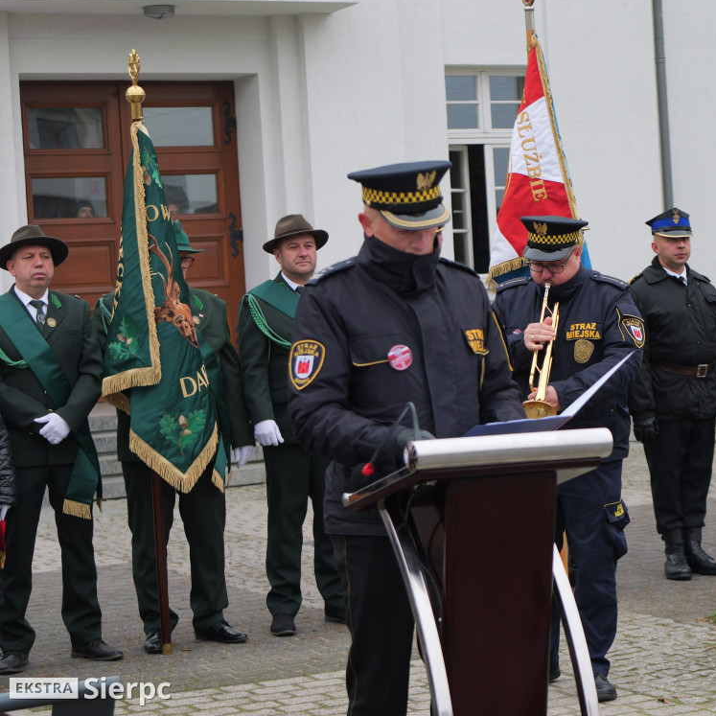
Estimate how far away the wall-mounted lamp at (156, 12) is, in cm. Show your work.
Endpoints: (142, 11), (175, 11)
Actual size ≈ 31.0 cm
Apparent size = 175 - 142 = 33 px
Focal length ≈ 1280 px
Distance = focal length × actual size / apparent size = 1280 × 31.0 / 33 = 1202.4 cm
